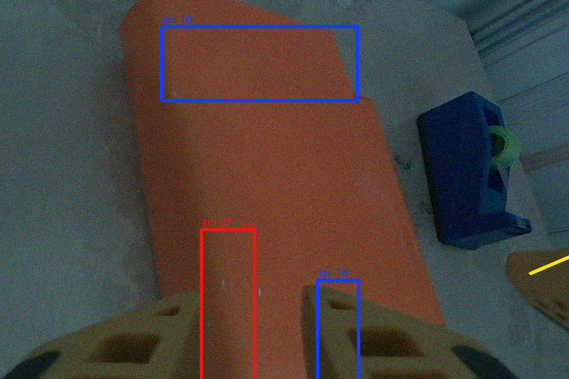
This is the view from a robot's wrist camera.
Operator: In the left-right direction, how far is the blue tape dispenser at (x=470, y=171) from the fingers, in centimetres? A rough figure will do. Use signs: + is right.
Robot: 22
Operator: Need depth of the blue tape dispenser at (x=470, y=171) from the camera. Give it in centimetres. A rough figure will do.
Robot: 38
